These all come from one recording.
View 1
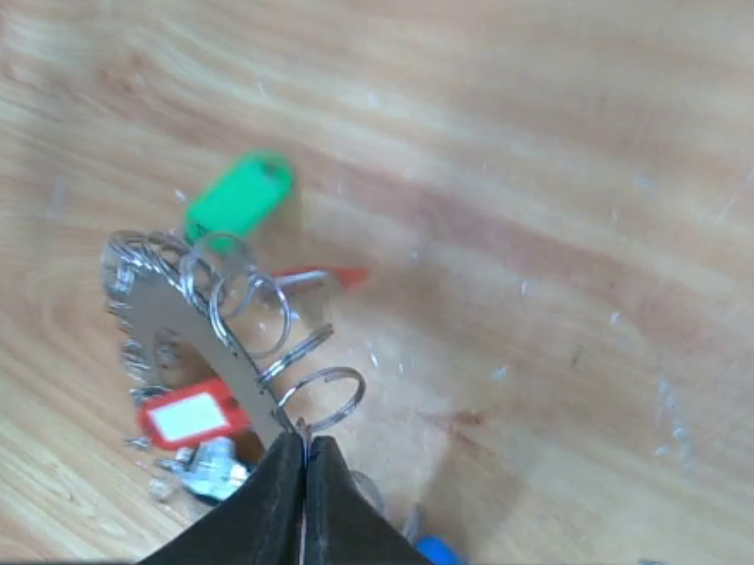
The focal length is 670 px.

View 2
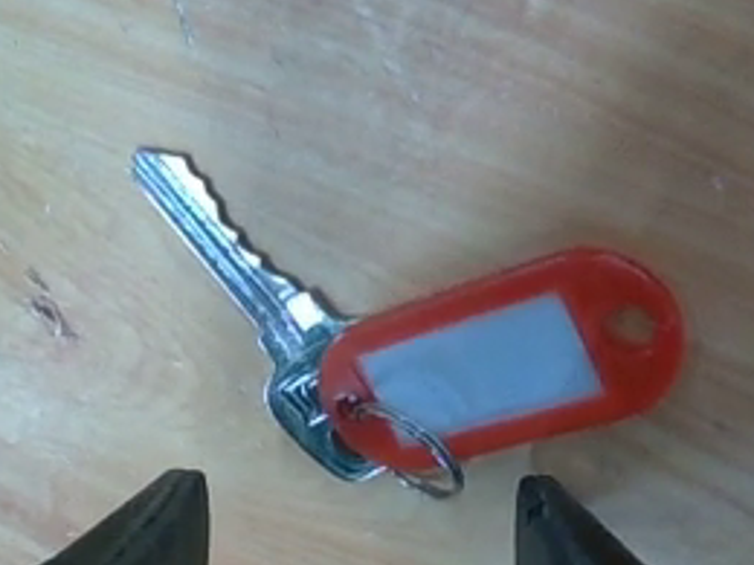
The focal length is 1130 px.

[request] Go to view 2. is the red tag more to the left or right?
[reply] right
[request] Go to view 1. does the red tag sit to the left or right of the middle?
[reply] left
